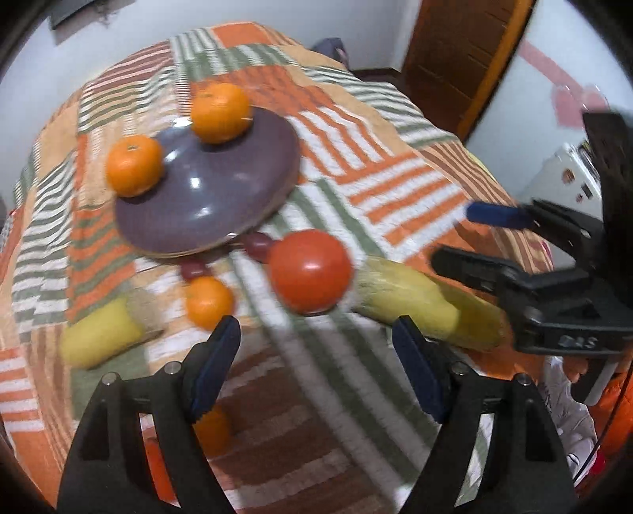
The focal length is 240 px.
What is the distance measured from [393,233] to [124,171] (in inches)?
9.30

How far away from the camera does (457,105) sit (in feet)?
4.489

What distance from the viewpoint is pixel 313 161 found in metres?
0.210

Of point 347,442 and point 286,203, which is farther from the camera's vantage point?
point 286,203

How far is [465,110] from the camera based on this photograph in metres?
1.335

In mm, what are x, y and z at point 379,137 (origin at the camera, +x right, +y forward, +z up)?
(67, 239, 129)

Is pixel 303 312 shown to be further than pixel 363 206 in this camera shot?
No

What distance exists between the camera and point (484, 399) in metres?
0.054

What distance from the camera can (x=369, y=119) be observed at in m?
0.244

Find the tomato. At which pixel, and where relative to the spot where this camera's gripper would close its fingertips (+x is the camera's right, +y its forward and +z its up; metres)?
(309, 271), offset (-0.004, -0.007, 0.026)

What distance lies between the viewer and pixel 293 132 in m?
0.207

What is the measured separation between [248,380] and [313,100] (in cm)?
30.2

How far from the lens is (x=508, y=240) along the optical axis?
0.193 meters

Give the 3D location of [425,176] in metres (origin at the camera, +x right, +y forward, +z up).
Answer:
(0.108, 0.218, 0.078)

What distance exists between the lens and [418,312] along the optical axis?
0.128m

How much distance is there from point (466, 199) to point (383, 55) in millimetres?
2063

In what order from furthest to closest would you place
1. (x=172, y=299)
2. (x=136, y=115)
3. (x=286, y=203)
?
(x=136, y=115), (x=286, y=203), (x=172, y=299)

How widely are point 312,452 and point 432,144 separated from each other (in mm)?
325
